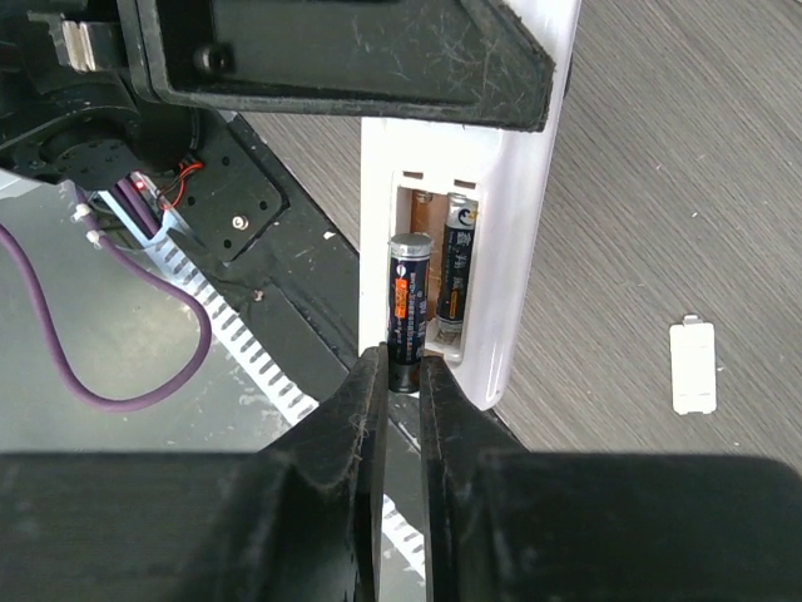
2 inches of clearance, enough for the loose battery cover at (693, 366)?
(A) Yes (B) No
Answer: A
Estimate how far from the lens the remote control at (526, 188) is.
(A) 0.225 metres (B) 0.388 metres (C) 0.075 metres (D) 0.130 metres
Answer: D
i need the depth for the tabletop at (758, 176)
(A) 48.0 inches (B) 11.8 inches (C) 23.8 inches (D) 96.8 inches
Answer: B
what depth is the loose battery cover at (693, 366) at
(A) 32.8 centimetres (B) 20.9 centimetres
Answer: A
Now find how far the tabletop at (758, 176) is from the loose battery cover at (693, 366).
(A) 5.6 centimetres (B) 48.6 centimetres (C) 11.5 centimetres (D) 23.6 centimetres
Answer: C
